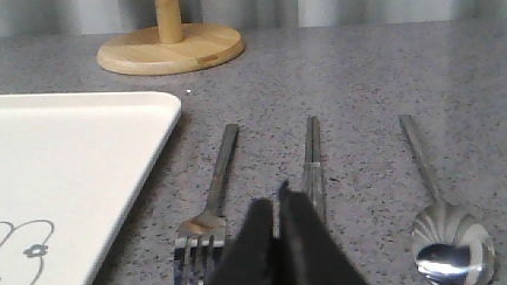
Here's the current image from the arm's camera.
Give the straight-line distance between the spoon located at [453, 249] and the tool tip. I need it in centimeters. The distance from the fingertips to the spoon located at [453, 249] is 17 centimeters.
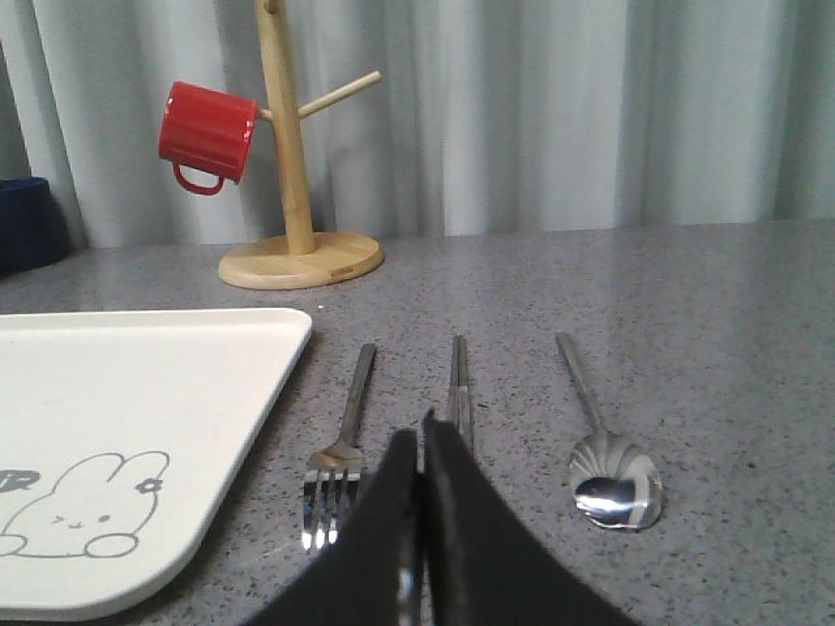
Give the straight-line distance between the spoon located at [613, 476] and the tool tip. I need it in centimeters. The distance from the fingertips to the spoon located at [613, 476] is 17 centimeters.
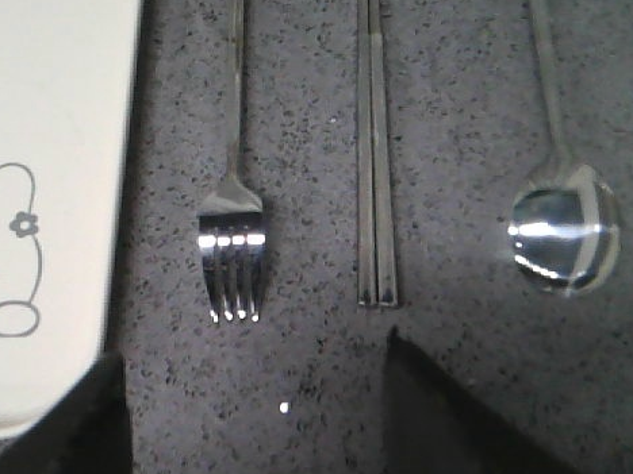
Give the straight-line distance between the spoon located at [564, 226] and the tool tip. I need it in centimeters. The distance from the fingertips to the spoon located at [564, 226] is 17 centimeters.
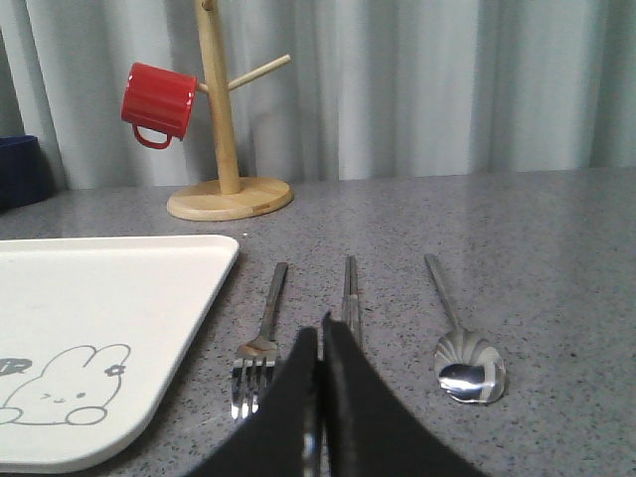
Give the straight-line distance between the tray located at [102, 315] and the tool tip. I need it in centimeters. The distance from the fingertips to the tray located at [102, 315] is 28 centimeters.
